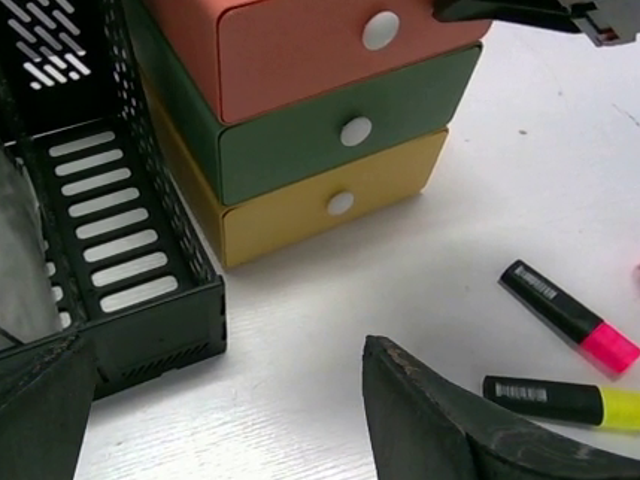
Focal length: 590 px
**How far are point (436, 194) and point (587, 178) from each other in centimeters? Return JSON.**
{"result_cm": 13.8}

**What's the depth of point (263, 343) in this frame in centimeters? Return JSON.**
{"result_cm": 41.3}

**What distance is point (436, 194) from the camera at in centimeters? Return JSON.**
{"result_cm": 51.3}

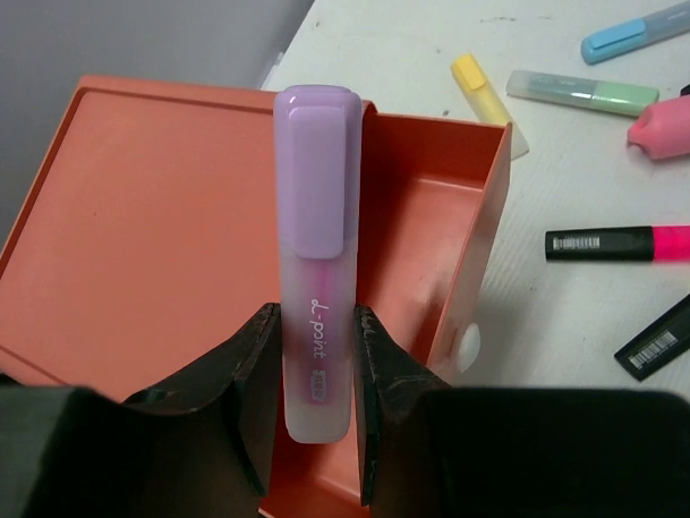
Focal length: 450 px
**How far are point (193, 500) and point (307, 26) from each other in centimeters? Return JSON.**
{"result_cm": 56.4}

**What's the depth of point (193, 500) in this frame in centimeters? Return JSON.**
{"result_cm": 6.1}

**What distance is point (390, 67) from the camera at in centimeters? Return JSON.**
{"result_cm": 47.2}

